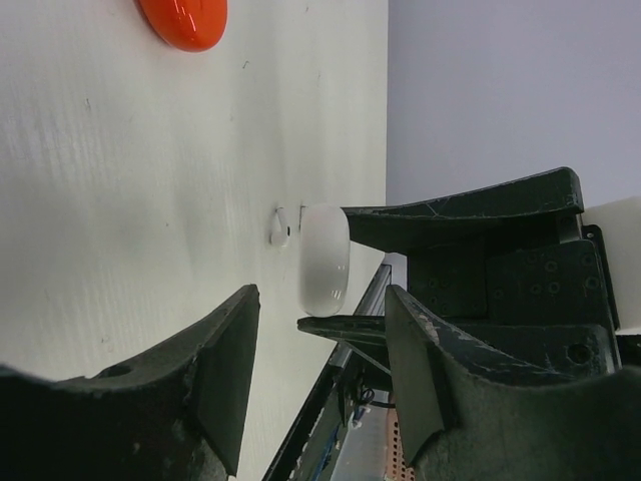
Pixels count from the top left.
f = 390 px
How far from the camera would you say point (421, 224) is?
Roughly 190 mm.

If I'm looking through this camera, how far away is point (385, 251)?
Roughly 226 mm.

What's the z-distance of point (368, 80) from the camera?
Roughly 554 mm.

